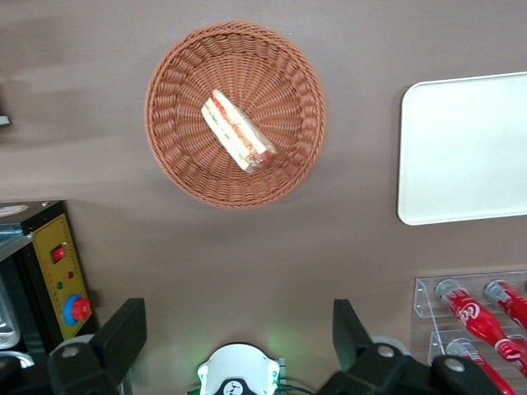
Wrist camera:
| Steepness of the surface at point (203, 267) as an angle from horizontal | 0 deg |
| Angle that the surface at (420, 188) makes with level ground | 0 deg |
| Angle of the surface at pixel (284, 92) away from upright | 88 deg |
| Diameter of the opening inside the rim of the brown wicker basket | 27.2 centimetres |
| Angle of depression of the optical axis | 72 deg |
